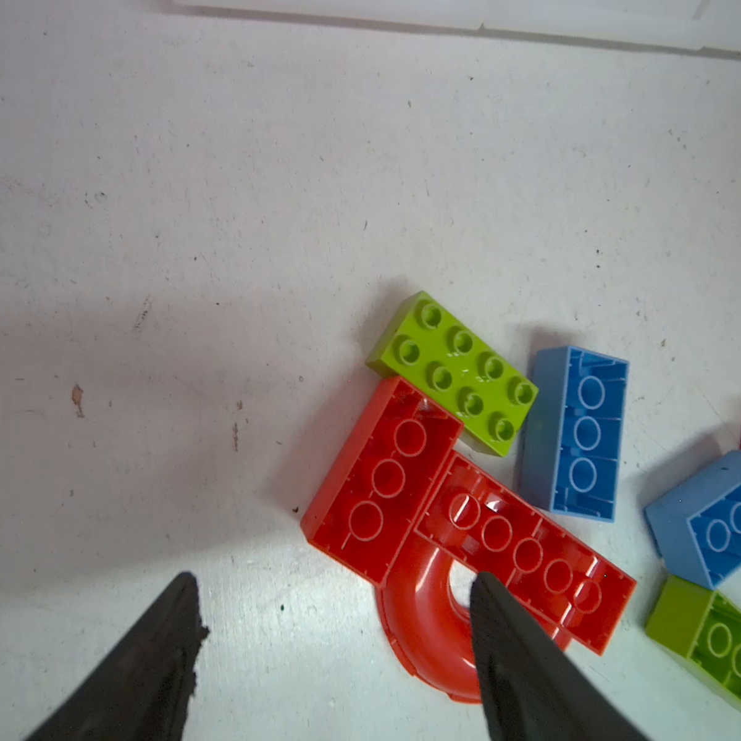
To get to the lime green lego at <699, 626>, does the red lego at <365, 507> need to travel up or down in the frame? down
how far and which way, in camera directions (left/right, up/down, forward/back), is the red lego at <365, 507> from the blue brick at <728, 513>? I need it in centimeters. left: 16.7 cm, up: 1.5 cm, back: 3.8 cm
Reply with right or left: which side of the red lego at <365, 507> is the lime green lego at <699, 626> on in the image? right
